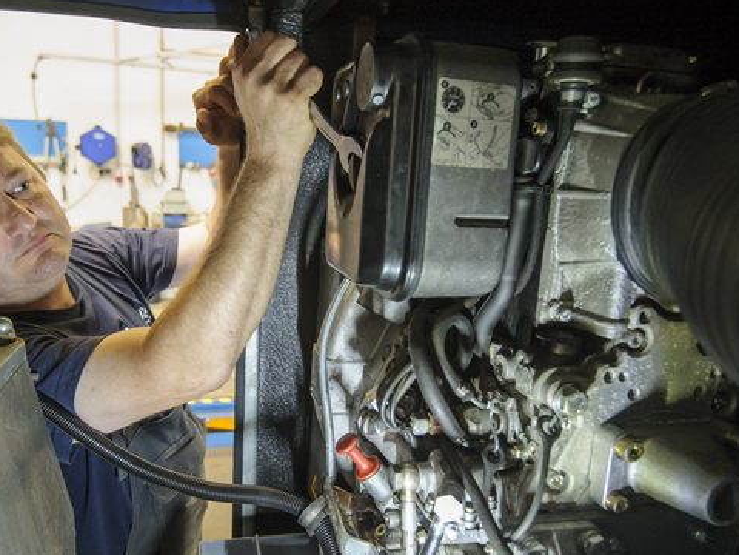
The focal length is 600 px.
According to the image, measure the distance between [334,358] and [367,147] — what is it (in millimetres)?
455

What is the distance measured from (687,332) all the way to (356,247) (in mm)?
378

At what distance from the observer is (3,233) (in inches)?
43.7

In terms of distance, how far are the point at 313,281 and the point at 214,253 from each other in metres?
0.34

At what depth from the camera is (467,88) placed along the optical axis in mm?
660

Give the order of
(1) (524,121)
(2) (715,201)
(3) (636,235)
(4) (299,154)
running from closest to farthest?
(2) (715,201)
(3) (636,235)
(1) (524,121)
(4) (299,154)

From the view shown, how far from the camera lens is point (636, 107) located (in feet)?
2.11

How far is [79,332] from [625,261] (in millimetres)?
1001

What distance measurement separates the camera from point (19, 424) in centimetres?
58

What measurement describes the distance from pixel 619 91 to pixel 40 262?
1053mm

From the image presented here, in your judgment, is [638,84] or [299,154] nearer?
[638,84]

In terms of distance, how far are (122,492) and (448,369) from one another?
2.38 feet

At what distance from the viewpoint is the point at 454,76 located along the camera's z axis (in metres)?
0.66

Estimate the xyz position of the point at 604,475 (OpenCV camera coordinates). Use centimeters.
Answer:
(25, 21, 65)

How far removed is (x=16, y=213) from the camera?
1.13 m

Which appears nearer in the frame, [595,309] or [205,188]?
[595,309]

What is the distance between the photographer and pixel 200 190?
4295mm

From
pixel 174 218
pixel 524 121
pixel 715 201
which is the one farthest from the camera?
pixel 174 218

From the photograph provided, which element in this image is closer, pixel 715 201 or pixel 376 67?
pixel 715 201

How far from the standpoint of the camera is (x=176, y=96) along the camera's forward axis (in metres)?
4.20

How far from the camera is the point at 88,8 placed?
1019mm

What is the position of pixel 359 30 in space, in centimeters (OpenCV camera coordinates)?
(-2, -42, 104)

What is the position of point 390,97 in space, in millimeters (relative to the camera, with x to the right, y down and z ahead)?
(23, -202, 681)
